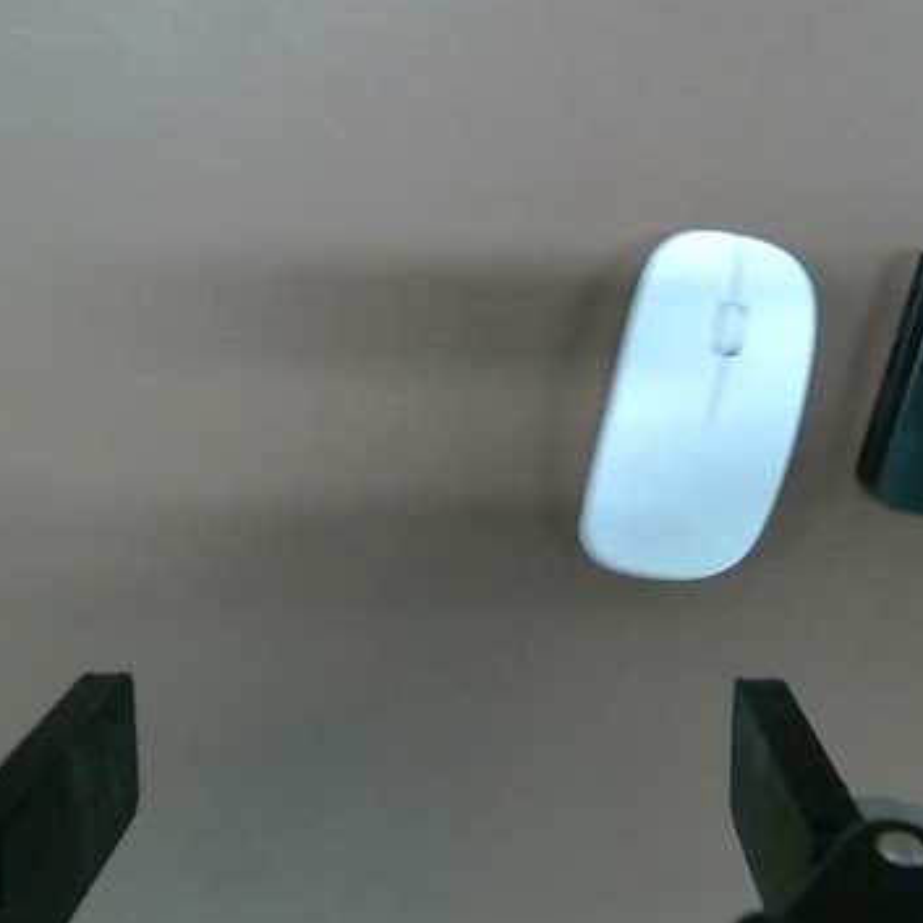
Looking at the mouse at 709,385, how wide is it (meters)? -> Around 0.061 m, I'd say.
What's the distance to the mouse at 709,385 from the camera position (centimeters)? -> Depth: 31.7 cm.
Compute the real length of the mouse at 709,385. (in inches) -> around 4.6 in
